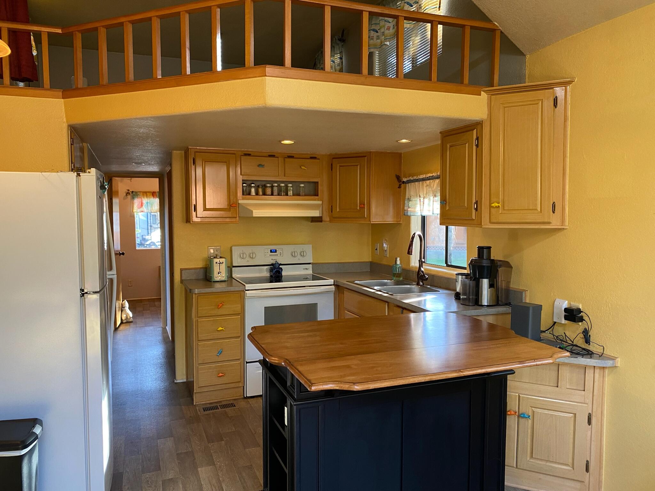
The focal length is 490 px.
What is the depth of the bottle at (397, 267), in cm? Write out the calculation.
Edge pixels: (397, 257), (397, 280)
True span ≈ 20.8 cm
Span in the image = 280 − 257 = 23 px
Depth = focal length × true span ÷ span in the image = 490 × 20.8 ÷ 23 = 443.1 cm
